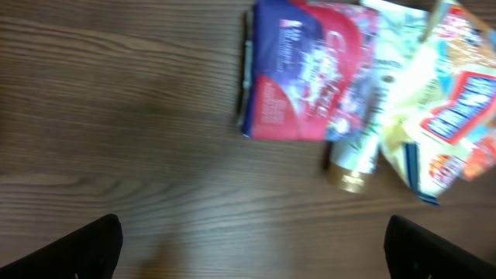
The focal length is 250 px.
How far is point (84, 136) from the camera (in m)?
0.28
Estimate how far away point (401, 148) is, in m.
0.29
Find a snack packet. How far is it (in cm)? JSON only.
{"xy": [438, 124], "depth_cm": 29.5}
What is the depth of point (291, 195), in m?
0.33
